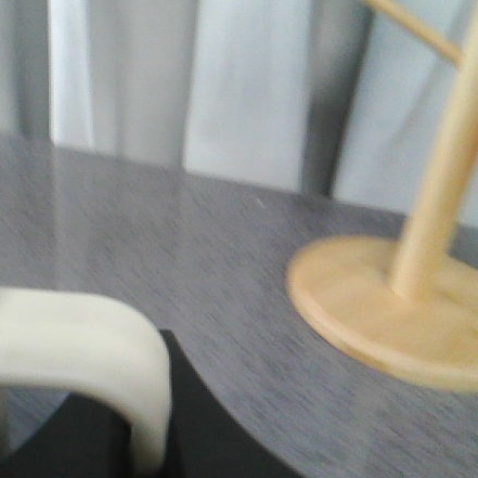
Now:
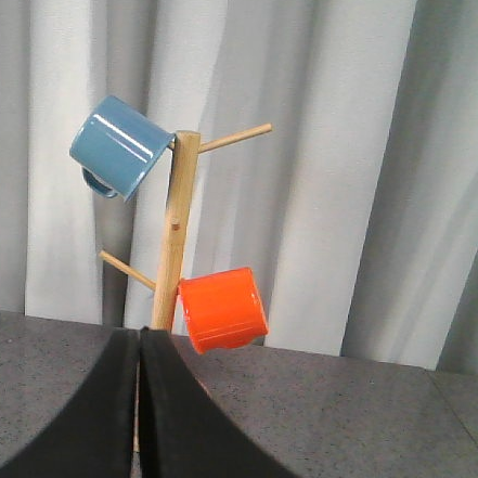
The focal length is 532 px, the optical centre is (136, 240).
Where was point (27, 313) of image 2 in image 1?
[187, 165]
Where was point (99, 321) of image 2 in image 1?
[295, 182]
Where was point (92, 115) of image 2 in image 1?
out of view
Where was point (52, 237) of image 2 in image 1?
[237, 39]
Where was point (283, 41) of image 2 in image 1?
out of view
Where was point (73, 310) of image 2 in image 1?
[256, 162]
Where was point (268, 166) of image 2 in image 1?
out of view
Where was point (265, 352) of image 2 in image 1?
out of view
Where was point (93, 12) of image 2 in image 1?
out of view
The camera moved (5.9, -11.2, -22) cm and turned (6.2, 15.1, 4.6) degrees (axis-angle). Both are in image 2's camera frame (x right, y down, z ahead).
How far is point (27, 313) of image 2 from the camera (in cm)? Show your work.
Same point in image 1: (187, 165)
Lens distortion: small
Without the rotation = (187, 165) rotated by (-6.2, -15.1, -4.6) degrees = (42, 225)
Parallax in y = 225 - 313 = -88 px
Pixels from centre = 225 - 240 = -15 px
Depth = (focal length * move down - pixels from centre * move ahead) / parallax = (532 * (-11.2) - (-15) * (-22)) / (-88) = (-5958.4 - 330) / (-88) = -6288.4 / (-88) = 71.5 cm
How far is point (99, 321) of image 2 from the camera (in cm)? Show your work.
Same point in image 1: (295, 182)
Lens distortion: small
Without the rotation = (295, 182) rotated by (-6.2, -15.1, -4.6) degrees = (147, 235)
Parallax in y = 235 - 321 = -86 px
Pixels from centre = 235 - 240 = -5 px
Depth = (focal length * move down - pixels from centre * move ahead) / parallax = (532 * (-11.2) - (-5) * (-22)) / (-86) = (-5958.4 - 110) / (-86) = -6068.4 / (-86) = 70.6 cm
